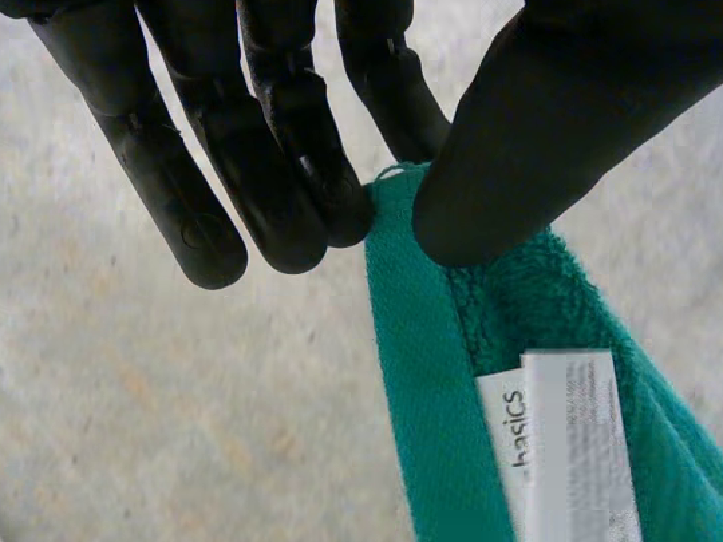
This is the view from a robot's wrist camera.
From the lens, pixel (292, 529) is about 0.632m away.
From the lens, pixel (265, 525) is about 0.630m away.
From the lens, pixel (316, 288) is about 0.682m away.
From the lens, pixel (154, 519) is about 0.621m away.
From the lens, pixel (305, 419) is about 0.659m away.
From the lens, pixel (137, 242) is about 0.673m away.
